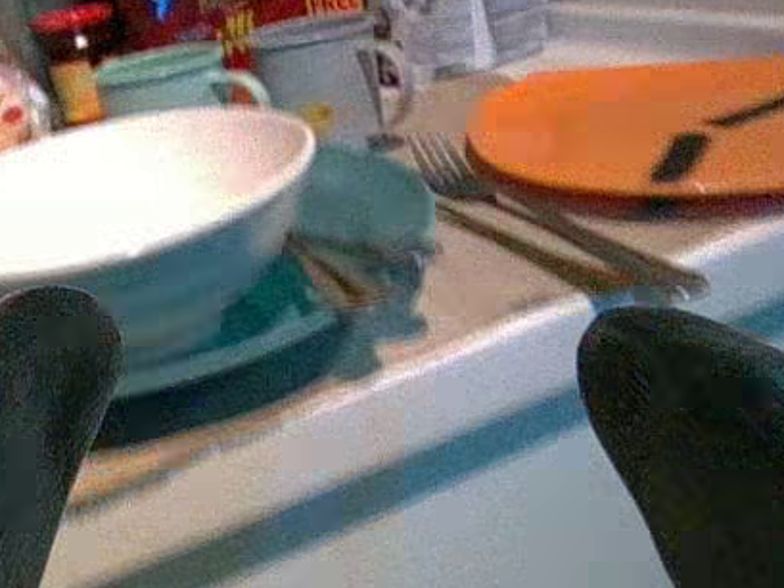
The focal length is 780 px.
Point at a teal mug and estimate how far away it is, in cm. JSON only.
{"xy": [181, 73], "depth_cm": 43.2}
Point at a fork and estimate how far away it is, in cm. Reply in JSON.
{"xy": [449, 177], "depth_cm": 40.7}
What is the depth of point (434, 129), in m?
0.497
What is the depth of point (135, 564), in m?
0.241
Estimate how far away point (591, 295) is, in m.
0.286
